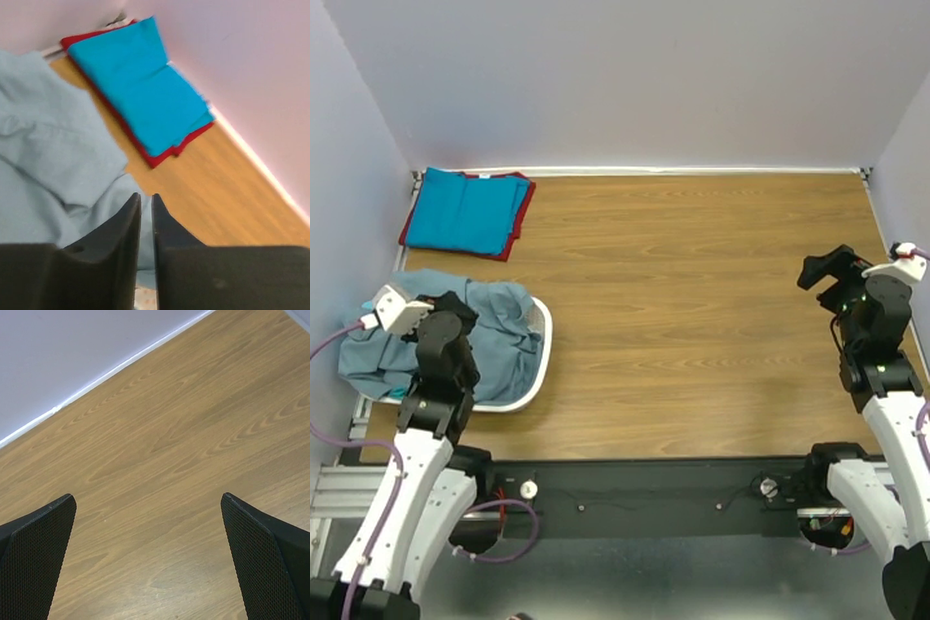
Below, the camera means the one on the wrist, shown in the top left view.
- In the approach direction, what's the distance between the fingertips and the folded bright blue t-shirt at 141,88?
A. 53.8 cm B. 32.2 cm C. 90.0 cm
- B. 32.2 cm
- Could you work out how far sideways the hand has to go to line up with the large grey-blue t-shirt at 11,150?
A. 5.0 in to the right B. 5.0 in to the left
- B. 5.0 in to the left
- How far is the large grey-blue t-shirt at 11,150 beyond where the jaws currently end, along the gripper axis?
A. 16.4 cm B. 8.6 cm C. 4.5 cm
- B. 8.6 cm
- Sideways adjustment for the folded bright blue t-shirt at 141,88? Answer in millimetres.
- 20 mm to the left
